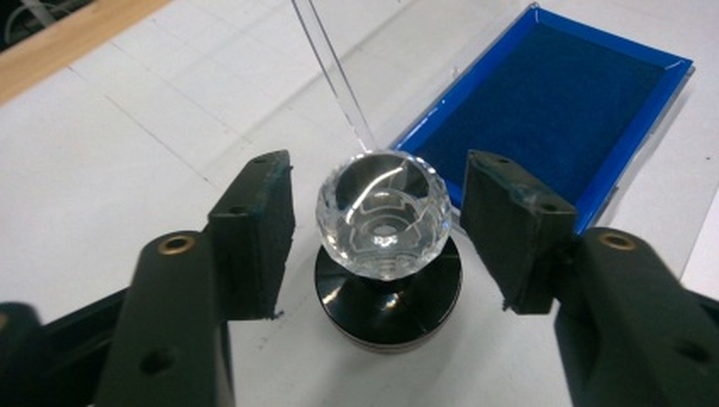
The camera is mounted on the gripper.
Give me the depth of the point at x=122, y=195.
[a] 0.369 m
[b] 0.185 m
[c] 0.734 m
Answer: b
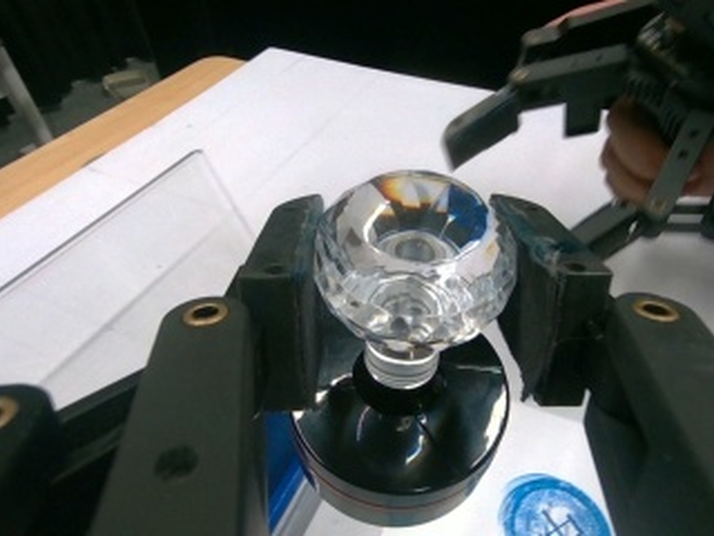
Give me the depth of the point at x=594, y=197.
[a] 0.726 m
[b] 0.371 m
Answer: b
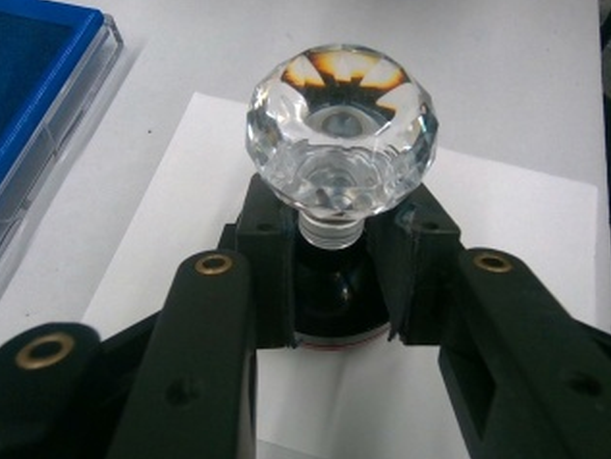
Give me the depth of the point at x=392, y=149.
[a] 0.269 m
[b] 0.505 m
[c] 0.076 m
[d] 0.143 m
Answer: c
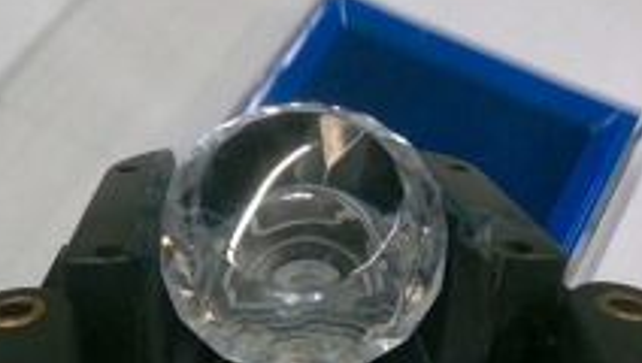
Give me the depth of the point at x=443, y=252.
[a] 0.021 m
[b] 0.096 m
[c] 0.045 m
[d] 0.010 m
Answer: b
